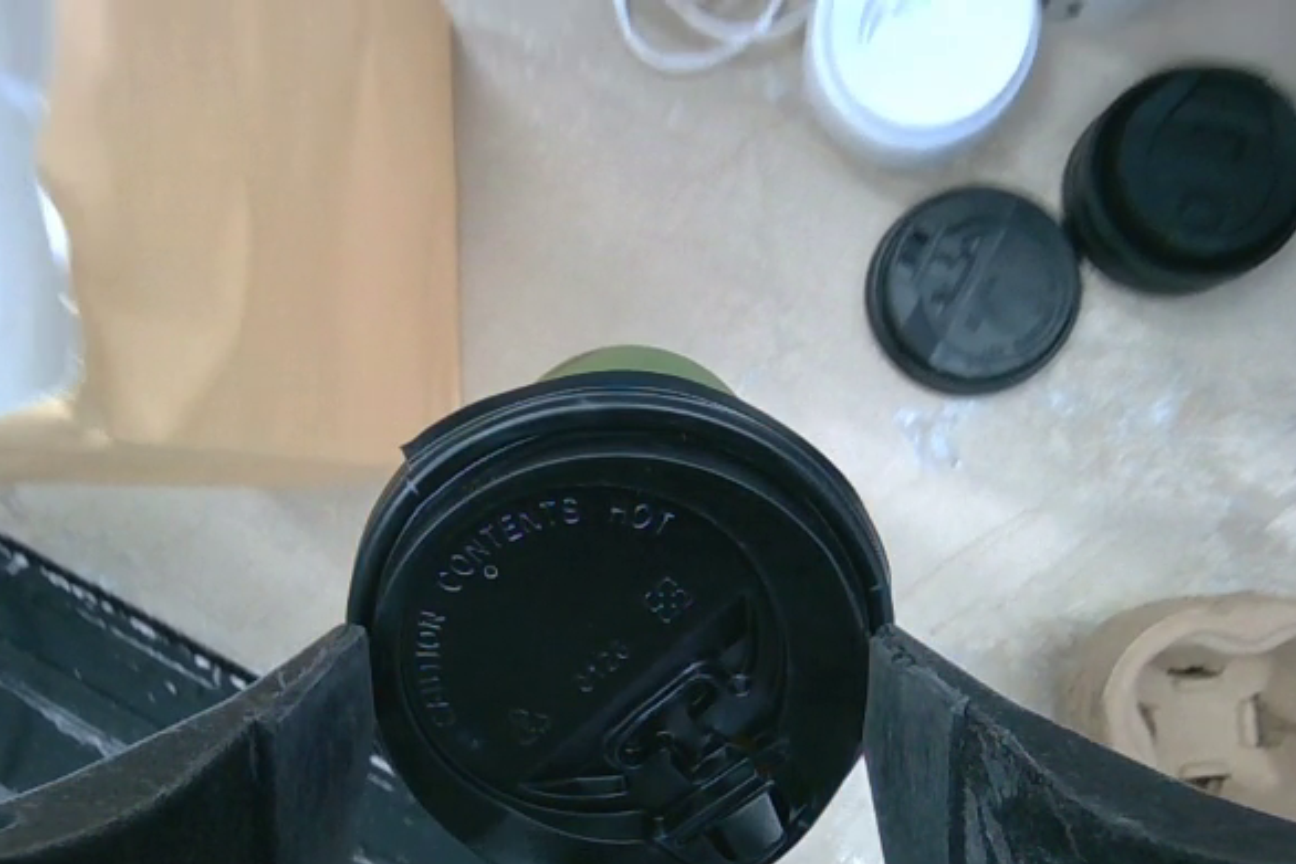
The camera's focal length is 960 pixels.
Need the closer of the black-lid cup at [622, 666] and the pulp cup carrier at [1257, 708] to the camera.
The black-lid cup
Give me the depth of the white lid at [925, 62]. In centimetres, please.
Roughly 37.5 centimetres
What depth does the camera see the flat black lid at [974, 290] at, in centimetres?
Roughly 40.5 centimetres
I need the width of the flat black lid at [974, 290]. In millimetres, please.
Roughly 87 millimetres
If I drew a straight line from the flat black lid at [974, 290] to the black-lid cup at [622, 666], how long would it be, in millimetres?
Roughly 324 millimetres
